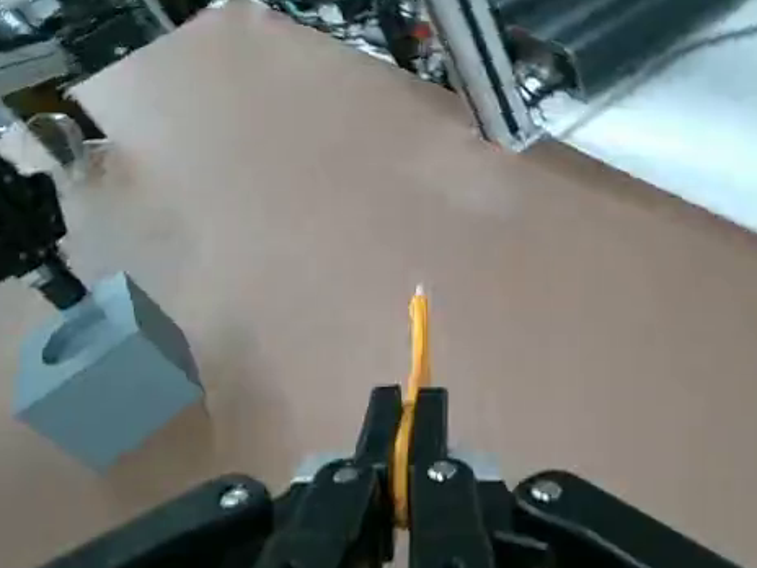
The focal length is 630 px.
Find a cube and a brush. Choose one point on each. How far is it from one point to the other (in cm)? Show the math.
Cube: at (106, 371), depth ≈ 42.3 cm
Brush: at (416, 356), depth ≈ 17.7 cm
Offset across the image ≈ 23.4 cm
Depth offset = 42.3 - 17.7 = 24.6 cm
Straight-line distance = √(offset across the image² + depth offset²) = √(23.4² + 24.6²) = 34.0 cm
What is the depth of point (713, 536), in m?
0.28
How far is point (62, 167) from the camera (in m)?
0.95
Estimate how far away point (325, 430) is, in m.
0.41
